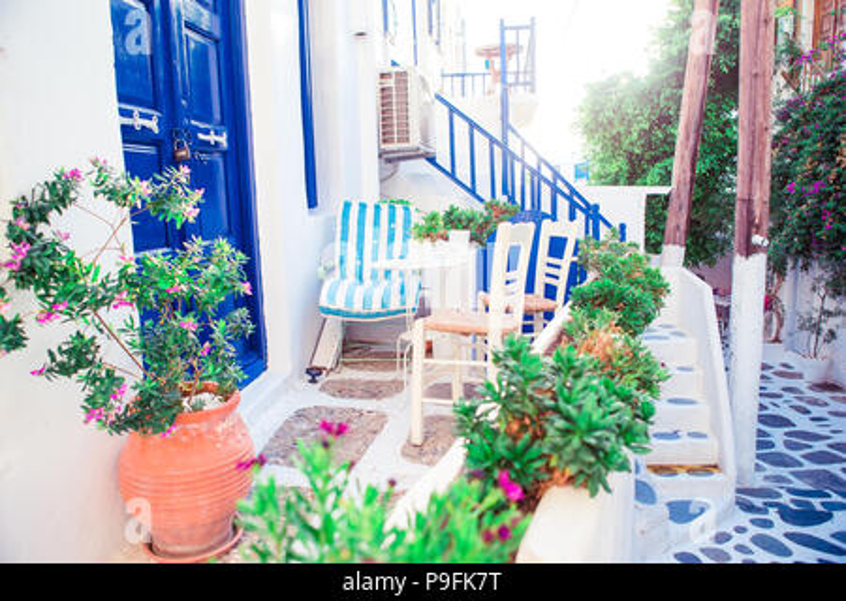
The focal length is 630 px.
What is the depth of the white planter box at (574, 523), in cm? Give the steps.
Endpoints: (521, 541), (633, 540)
Real span: about 27.7 cm
Span in the image = sqrt((633 - 521)^2 + (541 - 540)^2) = 112 px
Depth = focal length * real span / span in the image = 630 * 27.7 / 112 = 155.8 cm
